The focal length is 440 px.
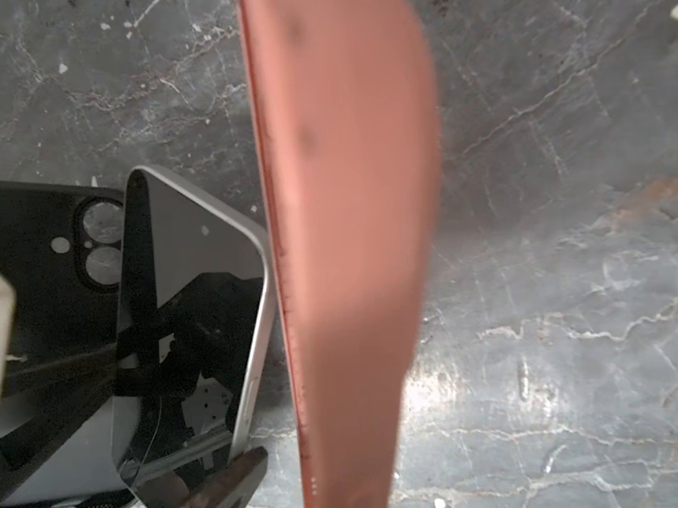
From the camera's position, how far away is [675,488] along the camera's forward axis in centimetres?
15.9

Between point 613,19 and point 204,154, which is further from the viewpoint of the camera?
point 204,154

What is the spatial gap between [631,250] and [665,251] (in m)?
0.011

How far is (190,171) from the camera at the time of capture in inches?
7.16

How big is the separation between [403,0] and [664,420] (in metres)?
0.170

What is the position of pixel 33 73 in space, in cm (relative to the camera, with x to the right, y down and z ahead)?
(-12.8, -7.1, 19.0)

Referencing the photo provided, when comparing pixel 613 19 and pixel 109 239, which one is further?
pixel 109 239

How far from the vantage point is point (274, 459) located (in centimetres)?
20.2

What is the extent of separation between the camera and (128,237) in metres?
0.184

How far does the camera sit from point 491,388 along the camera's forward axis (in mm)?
169

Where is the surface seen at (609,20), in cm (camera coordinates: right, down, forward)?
(8.5, -6.8, 13.5)

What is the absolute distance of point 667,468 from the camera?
6.23 inches

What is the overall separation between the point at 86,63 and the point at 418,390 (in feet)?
0.602

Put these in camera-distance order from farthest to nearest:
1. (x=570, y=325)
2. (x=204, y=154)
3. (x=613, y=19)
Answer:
(x=204, y=154)
(x=570, y=325)
(x=613, y=19)

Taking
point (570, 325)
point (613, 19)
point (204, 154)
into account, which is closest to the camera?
point (613, 19)

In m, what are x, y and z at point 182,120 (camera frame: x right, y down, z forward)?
(-0.062, -0.050, 0.178)

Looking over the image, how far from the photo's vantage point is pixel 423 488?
186 millimetres

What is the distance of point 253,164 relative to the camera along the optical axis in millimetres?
174

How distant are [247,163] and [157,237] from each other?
46 millimetres

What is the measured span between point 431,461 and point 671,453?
9.0 centimetres

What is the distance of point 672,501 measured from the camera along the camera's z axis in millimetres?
161

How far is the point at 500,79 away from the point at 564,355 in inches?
3.80

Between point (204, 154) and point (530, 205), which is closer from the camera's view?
point (530, 205)
